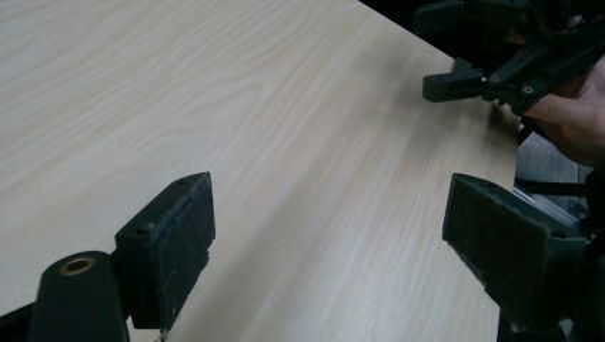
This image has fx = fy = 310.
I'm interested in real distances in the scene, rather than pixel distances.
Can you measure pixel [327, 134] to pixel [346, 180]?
about 4.3 centimeters
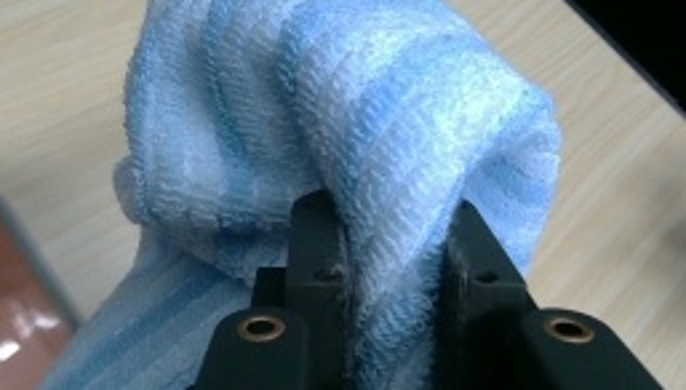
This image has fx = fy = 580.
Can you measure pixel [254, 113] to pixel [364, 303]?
about 4.2 centimeters
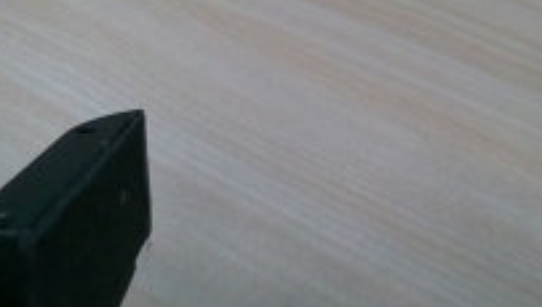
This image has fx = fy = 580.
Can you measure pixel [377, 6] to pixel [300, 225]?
about 8.2 centimeters
